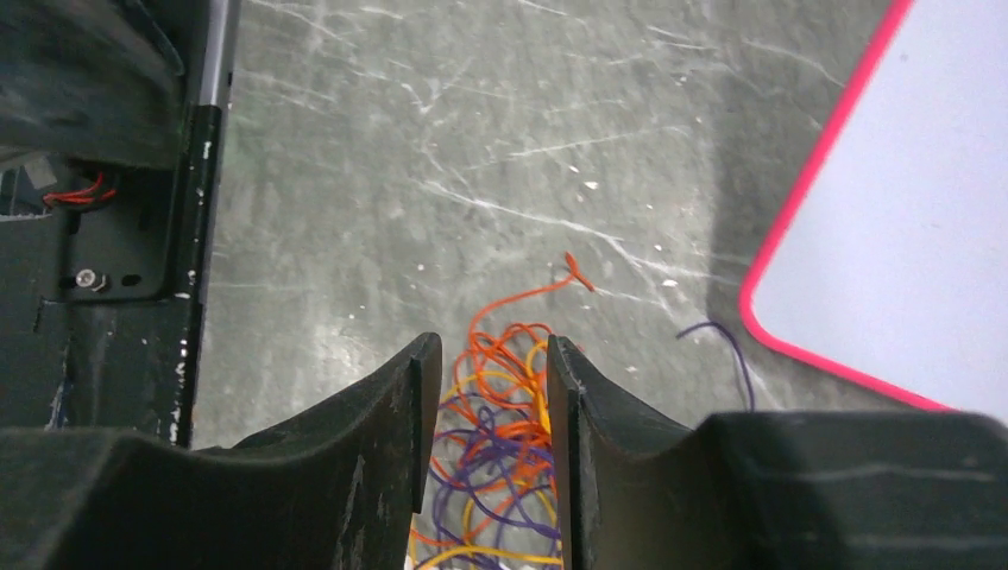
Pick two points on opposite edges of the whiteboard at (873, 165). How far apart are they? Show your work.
True span ~ 14.8 cm
Edges: (873, 39), (873, 388)
Apparent span = 388 - 39 = 349 px
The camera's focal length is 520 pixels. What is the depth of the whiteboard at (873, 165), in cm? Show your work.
Distance = focal length * true span / apparent span = 520 * 14.8 / 349 = 22.1 cm
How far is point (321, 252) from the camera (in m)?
0.281
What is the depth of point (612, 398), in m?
0.095
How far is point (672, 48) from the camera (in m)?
0.298
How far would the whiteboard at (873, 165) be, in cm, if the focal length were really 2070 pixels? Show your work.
Distance = focal length * true span / apparent span = 2070 * 14.8 / 349 = 87.8 cm
